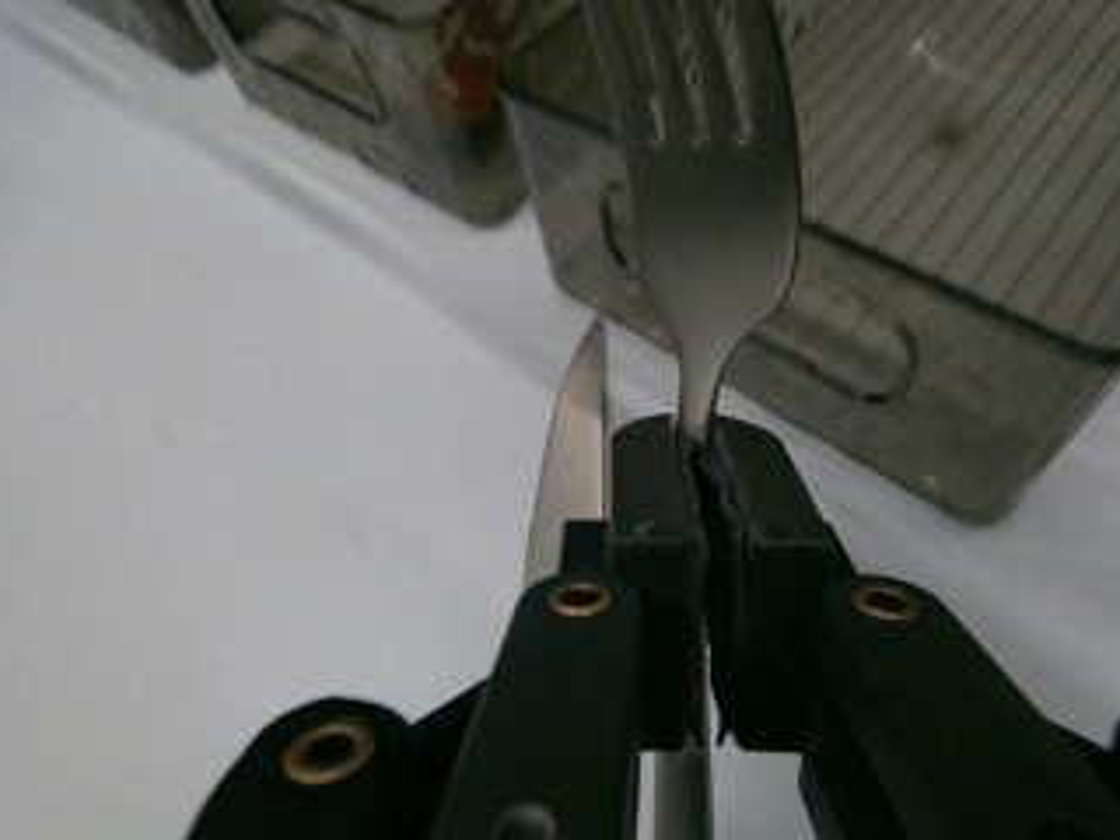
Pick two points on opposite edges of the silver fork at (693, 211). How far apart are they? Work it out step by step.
Actual size ≈ 2.0 cm
Edge pixels: (637, 223), (798, 190)
Apparent size = √((798 − 637)² + (223 − 190)²) = 164 px
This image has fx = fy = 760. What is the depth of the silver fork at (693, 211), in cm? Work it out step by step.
Distance from the camera = focal length × actual size / apparent size = 760 × 2.0 / 164 = 9.3 cm
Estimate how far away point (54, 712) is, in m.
0.195
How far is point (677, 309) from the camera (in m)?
0.098
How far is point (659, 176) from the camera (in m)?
0.096
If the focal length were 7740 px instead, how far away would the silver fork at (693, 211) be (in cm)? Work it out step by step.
Distance from the camera = focal length × actual size / apparent size = 7740 × 2.0 / 164 = 94.4 cm
